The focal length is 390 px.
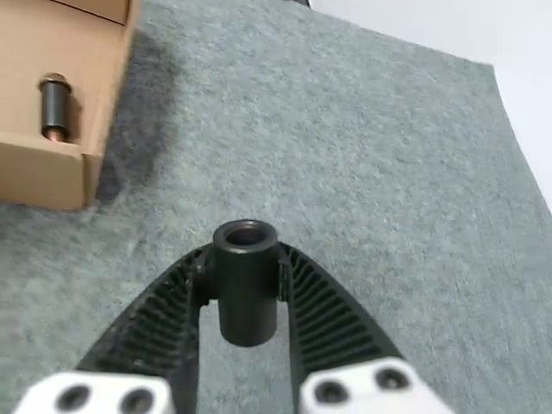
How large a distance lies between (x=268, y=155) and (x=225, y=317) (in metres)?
0.209

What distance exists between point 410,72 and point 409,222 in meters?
0.202

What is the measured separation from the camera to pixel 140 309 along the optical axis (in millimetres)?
98

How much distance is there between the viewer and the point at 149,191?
27.1cm

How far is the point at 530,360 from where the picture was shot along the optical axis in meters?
0.322

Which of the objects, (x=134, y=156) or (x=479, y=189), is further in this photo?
(x=479, y=189)

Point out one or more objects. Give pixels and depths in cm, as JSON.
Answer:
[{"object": "upright black sleeve", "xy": [246, 285], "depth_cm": 12.0}]

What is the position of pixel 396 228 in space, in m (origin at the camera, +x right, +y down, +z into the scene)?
(0.108, 0.022, 0.336)

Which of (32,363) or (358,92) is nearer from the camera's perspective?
(32,363)

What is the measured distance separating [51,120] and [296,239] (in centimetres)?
18.4

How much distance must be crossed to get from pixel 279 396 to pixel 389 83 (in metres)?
0.335

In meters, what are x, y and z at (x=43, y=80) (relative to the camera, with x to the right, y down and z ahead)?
(-0.153, -0.082, 0.265)

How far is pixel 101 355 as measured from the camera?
0.273 feet

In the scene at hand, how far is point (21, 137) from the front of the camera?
0.620 feet

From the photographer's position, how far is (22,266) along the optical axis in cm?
22.1

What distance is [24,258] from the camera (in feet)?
0.732

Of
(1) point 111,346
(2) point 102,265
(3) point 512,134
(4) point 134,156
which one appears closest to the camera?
(1) point 111,346

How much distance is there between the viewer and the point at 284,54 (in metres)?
0.388
